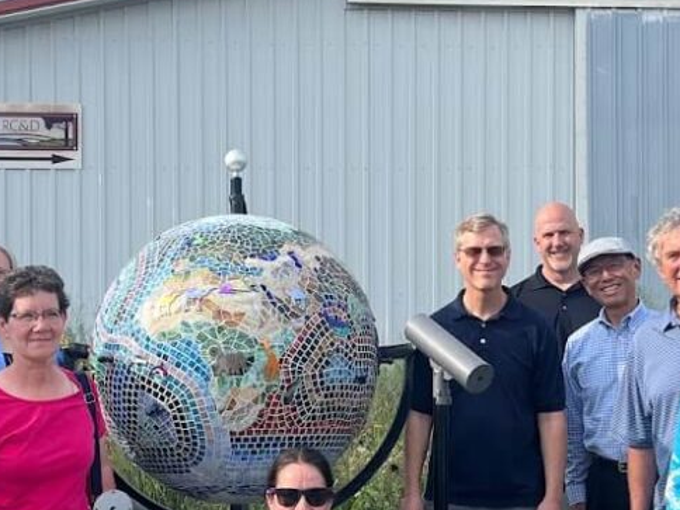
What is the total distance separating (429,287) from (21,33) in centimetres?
387

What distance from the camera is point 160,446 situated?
137 inches

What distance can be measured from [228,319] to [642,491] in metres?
1.47

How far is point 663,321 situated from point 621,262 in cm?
45

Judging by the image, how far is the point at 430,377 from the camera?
404cm

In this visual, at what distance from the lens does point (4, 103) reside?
32.4ft

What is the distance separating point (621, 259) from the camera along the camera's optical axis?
4.41m

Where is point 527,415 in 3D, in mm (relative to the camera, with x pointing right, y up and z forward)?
(611, -522, 4090)

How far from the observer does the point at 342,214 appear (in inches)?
403

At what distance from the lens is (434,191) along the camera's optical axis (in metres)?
10.3

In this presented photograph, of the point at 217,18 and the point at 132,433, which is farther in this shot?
the point at 217,18

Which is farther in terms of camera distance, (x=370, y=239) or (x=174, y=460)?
(x=370, y=239)

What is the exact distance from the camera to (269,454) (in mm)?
3467

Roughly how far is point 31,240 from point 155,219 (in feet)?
3.24

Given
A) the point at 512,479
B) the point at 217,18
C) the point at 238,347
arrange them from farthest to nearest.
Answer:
the point at 217,18 > the point at 512,479 > the point at 238,347

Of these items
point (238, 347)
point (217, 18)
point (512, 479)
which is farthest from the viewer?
point (217, 18)

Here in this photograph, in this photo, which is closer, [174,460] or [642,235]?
[174,460]

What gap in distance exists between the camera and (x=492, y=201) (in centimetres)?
1035

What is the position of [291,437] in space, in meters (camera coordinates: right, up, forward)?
(-0.13, -0.51, 3.47)

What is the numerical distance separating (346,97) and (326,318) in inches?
271

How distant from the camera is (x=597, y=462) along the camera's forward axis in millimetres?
4283

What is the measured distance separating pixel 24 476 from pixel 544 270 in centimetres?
244

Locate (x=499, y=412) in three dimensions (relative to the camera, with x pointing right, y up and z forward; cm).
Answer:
(52, -51, 406)
